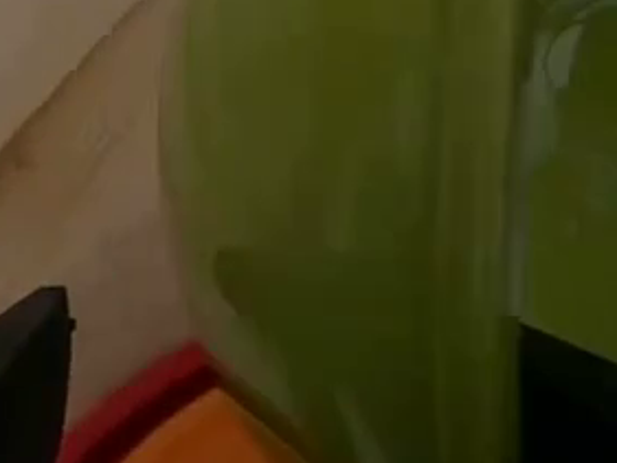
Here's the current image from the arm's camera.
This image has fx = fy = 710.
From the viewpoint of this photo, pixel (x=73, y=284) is twenty-nine centimetres away.
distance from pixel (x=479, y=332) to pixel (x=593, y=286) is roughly nine centimetres
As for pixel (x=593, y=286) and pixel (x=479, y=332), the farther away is pixel (x=593, y=286).
